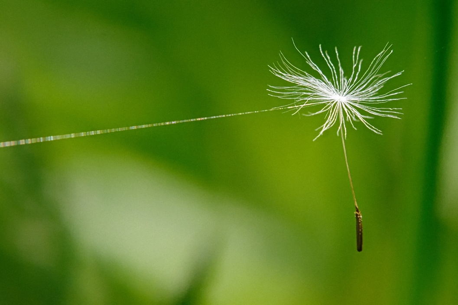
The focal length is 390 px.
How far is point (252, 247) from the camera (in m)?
0.032
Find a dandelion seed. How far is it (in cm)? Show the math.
Pixel: (340, 97)
Edges: (294, 45), (362, 244)
Size in the image = sqrt((362 - 294)**2 + (244 - 45)**2) = 210 px
True size ~ 1.8 cm
Distance = focal length * true size / size in the image = 390 * 1.8 / 210 = 3.3 cm
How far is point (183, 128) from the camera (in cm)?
3.0
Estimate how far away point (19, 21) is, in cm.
2.8
